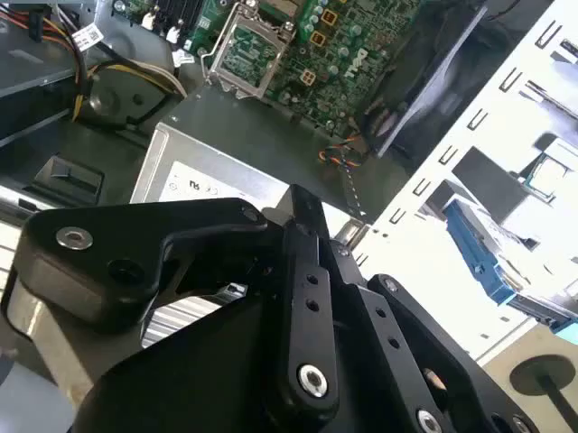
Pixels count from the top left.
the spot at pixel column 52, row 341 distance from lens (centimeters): 6.6
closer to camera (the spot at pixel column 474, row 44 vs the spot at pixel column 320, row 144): spot at pixel column 474, row 44
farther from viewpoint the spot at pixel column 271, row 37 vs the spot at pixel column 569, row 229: spot at pixel column 569, row 229
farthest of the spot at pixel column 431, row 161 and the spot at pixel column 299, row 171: spot at pixel column 299, row 171
